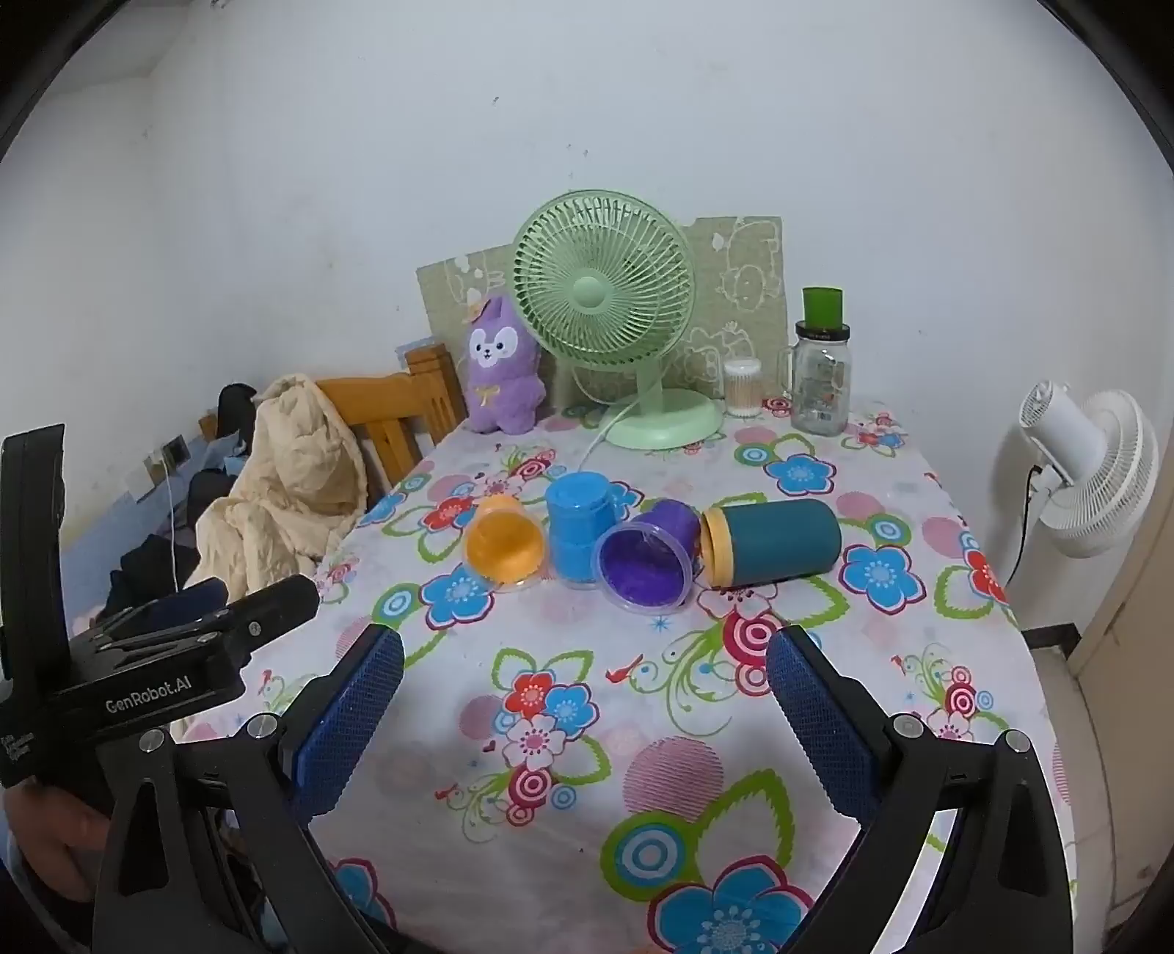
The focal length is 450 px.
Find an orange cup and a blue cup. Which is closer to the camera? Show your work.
Orange cup: pixel (505, 544), depth: about 40.5 cm
Blue cup: pixel (582, 533), depth: about 35.6 cm
Comparison: 35.6 < 40.5
Closer: blue cup
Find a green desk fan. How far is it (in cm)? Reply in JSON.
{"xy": [610, 309], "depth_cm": 45.0}
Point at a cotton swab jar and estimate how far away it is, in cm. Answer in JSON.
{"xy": [743, 387], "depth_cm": 59.1}
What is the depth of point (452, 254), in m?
0.654
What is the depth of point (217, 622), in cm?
10.8
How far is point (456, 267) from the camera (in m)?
0.668
